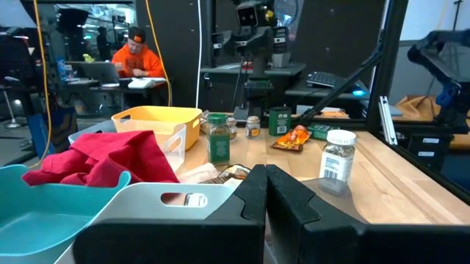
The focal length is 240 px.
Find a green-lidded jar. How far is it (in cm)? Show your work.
Location: (219, 130)
Edges: (208, 139), (229, 139)
Apparent size = 229 - 208 = 21 px
Real size ≈ 4.5 cm
Depth = focal length * real size / apparent size = 240 * 4.5 / 21 = 51.4 cm
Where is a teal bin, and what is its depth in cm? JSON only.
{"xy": [48, 211], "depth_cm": 34.8}
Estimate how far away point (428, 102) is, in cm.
87.7
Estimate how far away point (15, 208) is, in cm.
33.5
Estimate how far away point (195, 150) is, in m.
0.59
